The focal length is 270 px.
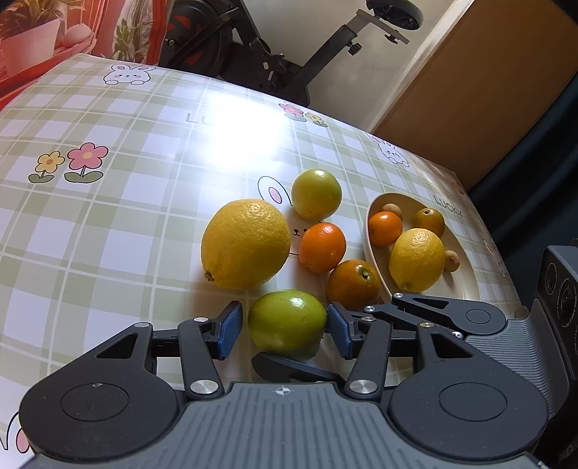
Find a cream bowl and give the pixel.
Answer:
(376, 256)

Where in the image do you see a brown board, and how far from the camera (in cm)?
[470, 90], 44.5 cm

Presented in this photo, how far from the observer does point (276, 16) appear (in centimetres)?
92.3

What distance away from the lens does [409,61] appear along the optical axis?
77.5 centimetres

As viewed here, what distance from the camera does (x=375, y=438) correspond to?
0.042m

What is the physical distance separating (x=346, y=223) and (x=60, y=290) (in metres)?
0.261

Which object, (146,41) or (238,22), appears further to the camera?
(238,22)

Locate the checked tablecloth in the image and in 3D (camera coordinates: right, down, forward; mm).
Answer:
[126,235], at (-112, -6, 170)

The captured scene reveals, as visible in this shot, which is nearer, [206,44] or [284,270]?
[284,270]

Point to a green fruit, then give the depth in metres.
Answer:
[287,323], 0.133 metres

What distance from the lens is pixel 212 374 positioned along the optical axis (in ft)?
0.219

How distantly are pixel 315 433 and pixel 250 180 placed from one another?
0.232m

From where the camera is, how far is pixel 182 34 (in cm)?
81.4

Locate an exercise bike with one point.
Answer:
[275,72]

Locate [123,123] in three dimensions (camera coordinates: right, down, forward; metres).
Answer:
(-0.168, -0.127, 0.226)

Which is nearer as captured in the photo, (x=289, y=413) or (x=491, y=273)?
(x=289, y=413)

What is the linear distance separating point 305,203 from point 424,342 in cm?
16.7

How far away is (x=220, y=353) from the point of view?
98mm

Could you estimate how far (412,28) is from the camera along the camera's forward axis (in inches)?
23.49

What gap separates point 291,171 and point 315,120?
0.521ft

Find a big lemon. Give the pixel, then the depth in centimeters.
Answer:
[246, 244], 14.9 centimeters

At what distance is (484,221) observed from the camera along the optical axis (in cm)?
57.6

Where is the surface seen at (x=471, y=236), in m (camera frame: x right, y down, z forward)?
(0.343, -0.013, 0.411)
